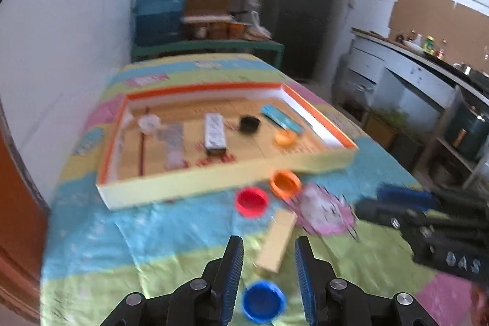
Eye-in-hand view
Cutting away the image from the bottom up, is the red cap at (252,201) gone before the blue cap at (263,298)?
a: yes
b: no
b: no
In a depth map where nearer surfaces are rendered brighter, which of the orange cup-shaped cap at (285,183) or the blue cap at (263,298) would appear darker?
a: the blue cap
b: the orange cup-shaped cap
b: the orange cup-shaped cap
